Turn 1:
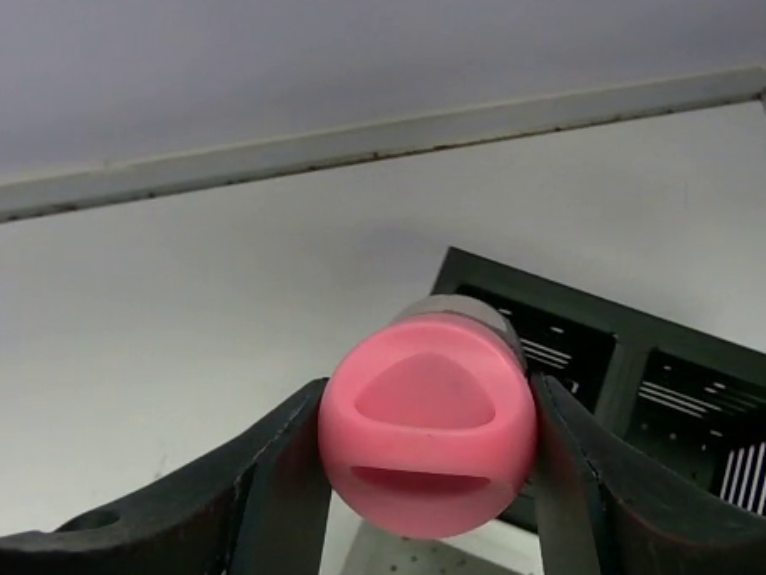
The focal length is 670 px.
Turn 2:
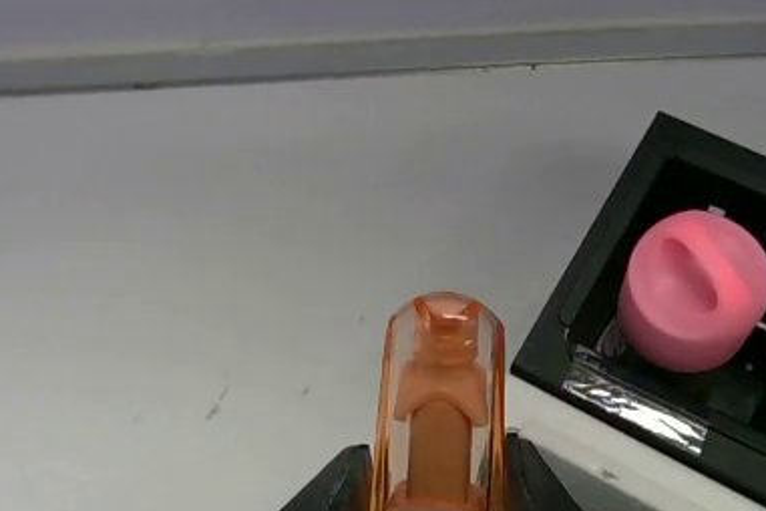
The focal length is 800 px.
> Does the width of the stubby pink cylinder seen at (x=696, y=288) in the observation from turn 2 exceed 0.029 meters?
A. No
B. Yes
B.
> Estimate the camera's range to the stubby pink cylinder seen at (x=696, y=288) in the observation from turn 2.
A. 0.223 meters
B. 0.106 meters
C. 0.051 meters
A.
